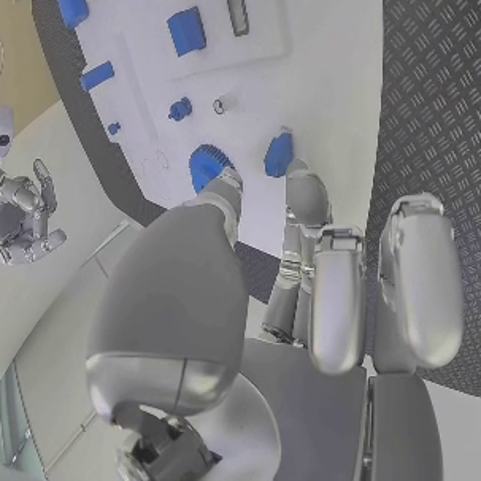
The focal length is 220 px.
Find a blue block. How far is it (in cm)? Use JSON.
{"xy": [186, 29], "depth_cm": 11.0}
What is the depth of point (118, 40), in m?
0.177
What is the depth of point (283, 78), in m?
0.115
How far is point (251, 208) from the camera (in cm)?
19.7
